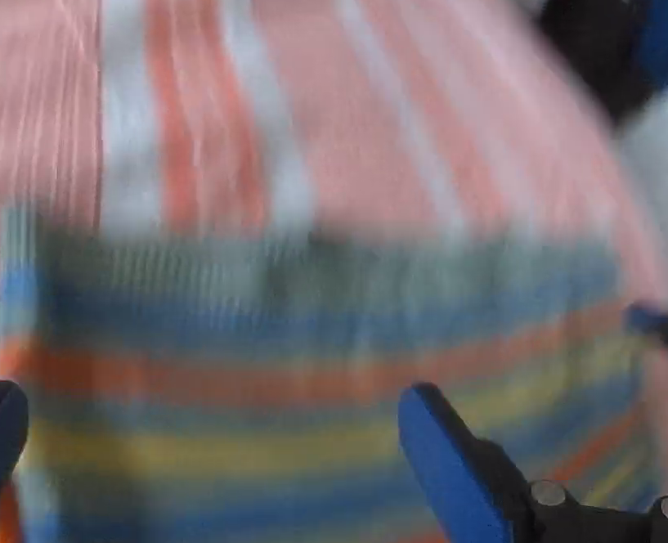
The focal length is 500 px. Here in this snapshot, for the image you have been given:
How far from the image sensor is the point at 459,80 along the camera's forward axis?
39.6 centimetres

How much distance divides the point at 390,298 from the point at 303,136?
0.319ft

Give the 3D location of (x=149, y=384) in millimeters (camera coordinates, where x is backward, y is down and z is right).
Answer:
(-159, 39, -61)

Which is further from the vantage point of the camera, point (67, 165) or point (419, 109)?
point (419, 109)

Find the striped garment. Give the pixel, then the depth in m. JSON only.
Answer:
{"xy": [298, 445], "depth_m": 0.176}

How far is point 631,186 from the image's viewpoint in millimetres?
454

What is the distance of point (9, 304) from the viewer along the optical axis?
0.469 feet

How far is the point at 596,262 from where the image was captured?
1.080 ft

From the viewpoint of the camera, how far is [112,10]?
241 millimetres

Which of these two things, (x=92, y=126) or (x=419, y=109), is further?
(x=419, y=109)

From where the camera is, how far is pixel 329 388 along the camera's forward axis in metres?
0.20

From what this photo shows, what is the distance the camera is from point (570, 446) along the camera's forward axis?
0.841 ft

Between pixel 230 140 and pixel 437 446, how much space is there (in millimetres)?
182

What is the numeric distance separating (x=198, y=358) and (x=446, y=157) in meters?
0.22

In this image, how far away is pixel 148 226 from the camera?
0.614ft

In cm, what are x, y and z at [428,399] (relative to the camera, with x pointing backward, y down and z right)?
(-10.5, 2.7, 2.1)

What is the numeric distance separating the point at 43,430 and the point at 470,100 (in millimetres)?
376
